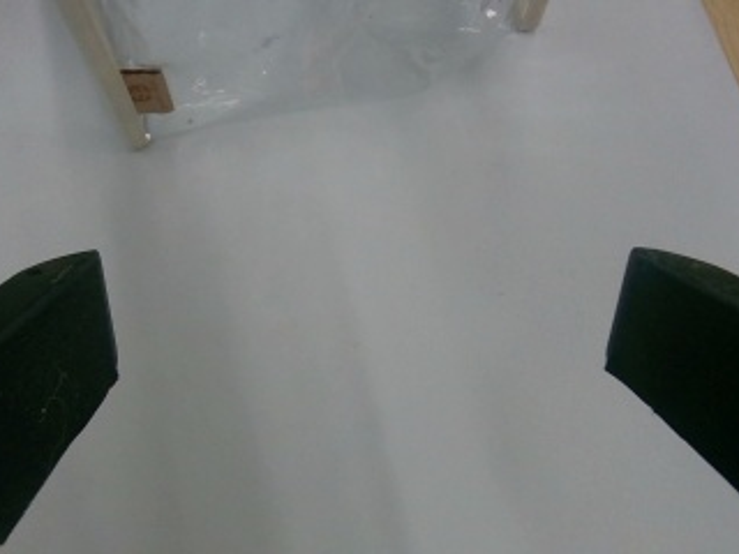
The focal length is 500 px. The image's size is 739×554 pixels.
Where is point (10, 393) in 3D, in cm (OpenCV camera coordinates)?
(-4.4, 1.4, 5.8)

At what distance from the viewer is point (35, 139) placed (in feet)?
0.833

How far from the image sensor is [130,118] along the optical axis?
0.765 ft

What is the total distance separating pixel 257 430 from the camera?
24.4 centimetres

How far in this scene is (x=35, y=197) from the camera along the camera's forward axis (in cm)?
24.9

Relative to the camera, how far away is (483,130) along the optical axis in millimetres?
281

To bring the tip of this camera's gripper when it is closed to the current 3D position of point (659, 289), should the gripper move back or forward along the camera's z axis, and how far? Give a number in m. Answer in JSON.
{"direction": "back", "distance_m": 0.030}

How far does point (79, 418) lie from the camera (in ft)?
0.236

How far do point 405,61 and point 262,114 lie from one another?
0.281 feet

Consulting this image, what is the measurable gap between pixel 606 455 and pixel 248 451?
0.178 meters

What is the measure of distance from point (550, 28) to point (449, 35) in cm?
5.9

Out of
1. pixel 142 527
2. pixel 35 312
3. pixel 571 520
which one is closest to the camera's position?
pixel 35 312

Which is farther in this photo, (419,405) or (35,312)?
(419,405)

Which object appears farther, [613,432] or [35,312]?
[613,432]

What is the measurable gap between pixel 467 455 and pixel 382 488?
0.045m

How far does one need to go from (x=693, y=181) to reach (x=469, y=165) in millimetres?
123

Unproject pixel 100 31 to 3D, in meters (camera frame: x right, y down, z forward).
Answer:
(-0.103, -0.094, 0.183)

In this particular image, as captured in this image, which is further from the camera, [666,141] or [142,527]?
[666,141]

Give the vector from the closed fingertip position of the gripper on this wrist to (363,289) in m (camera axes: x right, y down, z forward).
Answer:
(-0.002, 0.000, 0.148)

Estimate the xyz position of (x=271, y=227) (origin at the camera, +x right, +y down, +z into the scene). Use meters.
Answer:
(-0.052, -0.026, 0.260)

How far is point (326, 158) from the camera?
0.269 meters

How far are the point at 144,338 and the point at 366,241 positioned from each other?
0.124 m

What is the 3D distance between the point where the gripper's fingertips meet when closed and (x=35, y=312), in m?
0.066

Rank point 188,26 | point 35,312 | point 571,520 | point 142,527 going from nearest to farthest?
point 35,312
point 142,527
point 571,520
point 188,26

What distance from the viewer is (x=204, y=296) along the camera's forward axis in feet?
0.823

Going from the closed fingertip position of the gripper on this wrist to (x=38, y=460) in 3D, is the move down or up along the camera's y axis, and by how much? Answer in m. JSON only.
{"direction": "down", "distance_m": 0.018}

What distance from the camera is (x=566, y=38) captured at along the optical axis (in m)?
0.295
